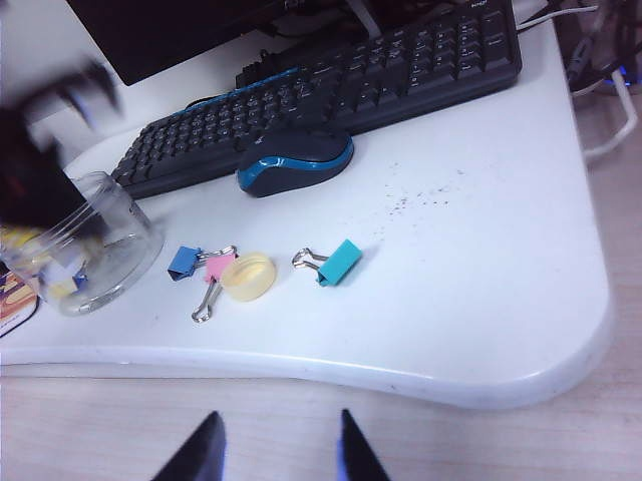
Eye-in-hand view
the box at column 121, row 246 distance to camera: 37.7 centimetres
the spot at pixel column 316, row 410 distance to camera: 26.5 centimetres
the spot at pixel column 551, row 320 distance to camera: 18.0 centimetres
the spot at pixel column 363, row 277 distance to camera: 24.5 centimetres
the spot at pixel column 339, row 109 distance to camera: 38.3 centimetres
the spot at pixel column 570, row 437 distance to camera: 19.8 centimetres
